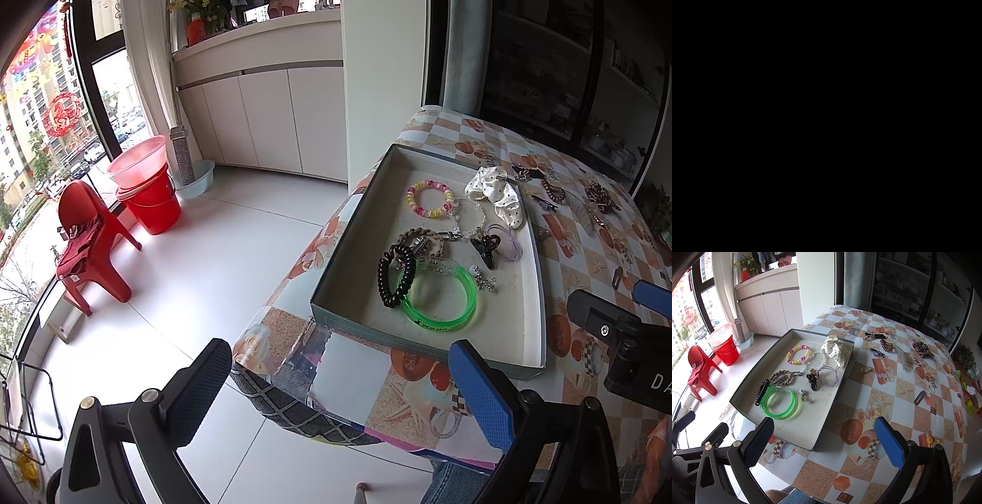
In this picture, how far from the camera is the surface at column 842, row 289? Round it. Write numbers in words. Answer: fifty-five centimetres
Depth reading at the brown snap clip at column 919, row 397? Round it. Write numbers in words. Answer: twenty-four centimetres
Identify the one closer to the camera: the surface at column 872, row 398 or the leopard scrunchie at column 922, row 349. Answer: the surface at column 872, row 398
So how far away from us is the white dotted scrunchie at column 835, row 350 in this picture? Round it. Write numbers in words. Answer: twenty-seven centimetres
